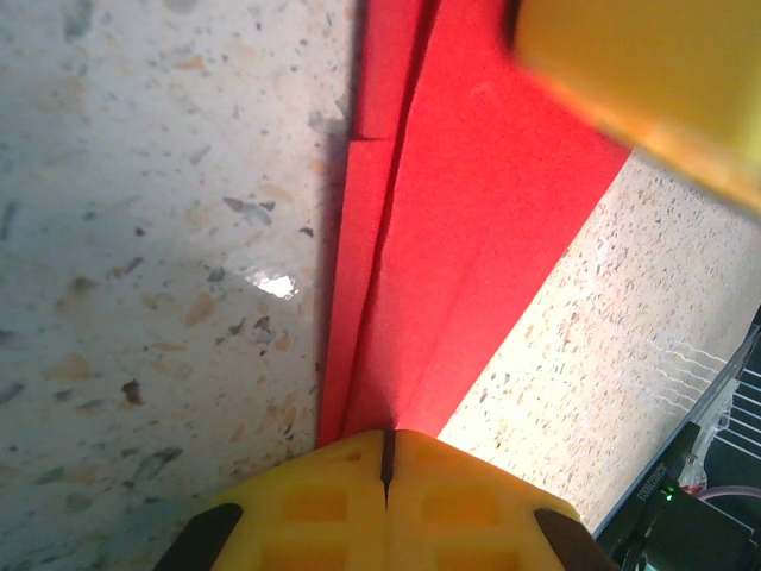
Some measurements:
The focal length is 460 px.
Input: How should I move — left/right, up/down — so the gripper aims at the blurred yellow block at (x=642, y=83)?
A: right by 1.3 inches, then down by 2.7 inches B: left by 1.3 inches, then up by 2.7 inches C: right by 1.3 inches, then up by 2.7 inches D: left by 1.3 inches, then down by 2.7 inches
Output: C
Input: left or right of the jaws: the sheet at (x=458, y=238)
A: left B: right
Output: B
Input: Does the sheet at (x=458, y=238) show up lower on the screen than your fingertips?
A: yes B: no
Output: B
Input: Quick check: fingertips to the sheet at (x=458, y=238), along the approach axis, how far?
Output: 0.6 inches
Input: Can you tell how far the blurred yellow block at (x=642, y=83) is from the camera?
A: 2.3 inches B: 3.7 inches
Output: A
